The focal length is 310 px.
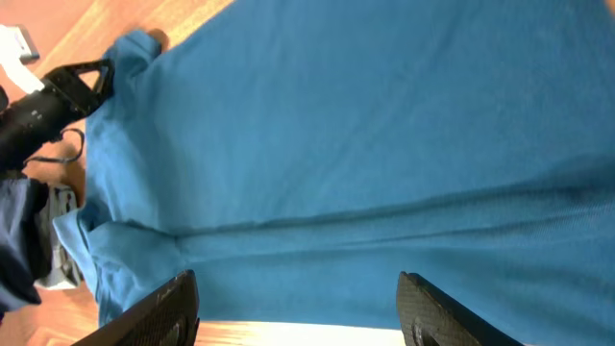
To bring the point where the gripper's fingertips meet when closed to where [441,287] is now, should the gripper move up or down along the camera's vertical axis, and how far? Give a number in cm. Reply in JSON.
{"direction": "down", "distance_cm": 6.2}

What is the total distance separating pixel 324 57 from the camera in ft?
0.981

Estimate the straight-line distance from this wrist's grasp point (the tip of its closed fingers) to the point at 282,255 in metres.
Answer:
0.254

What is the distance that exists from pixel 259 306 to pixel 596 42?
37.8 centimetres

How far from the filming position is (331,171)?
0.304 meters

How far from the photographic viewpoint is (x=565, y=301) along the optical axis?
0.217 m

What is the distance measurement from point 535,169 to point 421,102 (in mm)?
95

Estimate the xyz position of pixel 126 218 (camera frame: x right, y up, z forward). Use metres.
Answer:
(-0.287, -0.075, 0.499)

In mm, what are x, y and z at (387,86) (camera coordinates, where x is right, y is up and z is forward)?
(72, 75, 270)

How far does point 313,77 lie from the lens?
306mm

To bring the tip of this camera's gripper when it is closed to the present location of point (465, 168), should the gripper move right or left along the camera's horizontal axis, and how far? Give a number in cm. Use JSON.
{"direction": "right", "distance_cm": 12.6}

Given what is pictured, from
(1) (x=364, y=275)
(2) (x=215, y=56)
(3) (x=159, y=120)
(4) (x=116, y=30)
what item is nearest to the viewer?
(1) (x=364, y=275)

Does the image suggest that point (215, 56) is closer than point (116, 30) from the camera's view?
Yes

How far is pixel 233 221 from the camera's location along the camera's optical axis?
376 millimetres

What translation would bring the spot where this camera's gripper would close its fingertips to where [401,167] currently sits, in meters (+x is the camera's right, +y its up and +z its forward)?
(0.084, 0.039, 0.174)

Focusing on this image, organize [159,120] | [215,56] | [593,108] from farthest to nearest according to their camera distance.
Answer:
[159,120] > [215,56] > [593,108]

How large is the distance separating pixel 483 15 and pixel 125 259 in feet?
1.515

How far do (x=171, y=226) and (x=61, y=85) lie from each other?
22.9 centimetres

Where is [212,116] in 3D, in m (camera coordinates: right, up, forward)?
(-0.112, 0.068, 0.382)

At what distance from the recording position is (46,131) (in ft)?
1.303

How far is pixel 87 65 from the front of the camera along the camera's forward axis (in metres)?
0.435

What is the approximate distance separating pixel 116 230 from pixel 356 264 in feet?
1.119

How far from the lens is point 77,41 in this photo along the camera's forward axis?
538mm

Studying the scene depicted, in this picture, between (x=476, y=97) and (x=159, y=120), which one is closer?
(x=476, y=97)

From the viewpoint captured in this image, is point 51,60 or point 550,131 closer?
point 550,131

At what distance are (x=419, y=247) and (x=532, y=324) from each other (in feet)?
0.305

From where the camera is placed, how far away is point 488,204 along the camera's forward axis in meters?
0.237
